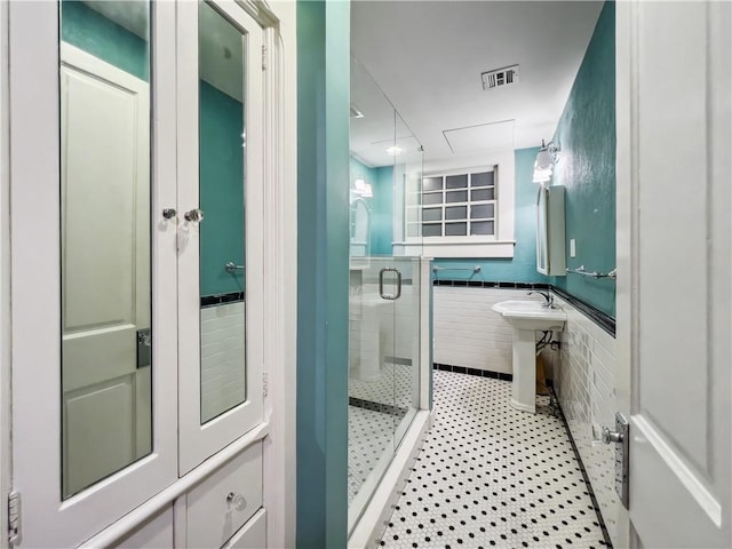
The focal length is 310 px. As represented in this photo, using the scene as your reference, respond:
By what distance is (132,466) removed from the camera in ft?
1.97

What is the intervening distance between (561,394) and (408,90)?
2.67m

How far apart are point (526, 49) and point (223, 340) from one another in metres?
2.14

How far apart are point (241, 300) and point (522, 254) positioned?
10.3 ft

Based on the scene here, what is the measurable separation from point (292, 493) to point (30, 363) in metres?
0.80

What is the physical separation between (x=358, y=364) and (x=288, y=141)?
1.20m

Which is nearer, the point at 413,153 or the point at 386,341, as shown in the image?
the point at 386,341

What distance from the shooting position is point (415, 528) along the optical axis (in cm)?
147

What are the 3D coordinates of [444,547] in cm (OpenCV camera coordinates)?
(34, 120, 137)

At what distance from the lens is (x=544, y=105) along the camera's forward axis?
2385mm

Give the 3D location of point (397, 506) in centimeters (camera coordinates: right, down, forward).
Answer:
(16, 120, 161)

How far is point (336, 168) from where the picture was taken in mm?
990

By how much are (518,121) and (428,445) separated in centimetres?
268

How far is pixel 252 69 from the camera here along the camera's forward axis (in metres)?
0.87

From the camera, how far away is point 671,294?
1.53 ft

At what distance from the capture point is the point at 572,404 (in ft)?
7.02

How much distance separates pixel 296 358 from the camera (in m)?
1.00

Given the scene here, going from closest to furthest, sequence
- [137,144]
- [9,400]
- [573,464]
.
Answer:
[9,400] < [137,144] < [573,464]

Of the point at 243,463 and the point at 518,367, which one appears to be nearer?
the point at 243,463

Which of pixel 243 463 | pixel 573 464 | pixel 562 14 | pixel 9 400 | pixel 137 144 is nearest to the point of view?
pixel 9 400

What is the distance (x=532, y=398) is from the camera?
260 cm

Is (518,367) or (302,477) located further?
(518,367)

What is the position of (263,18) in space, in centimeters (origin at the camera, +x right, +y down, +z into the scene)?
(-29, -73, 89)
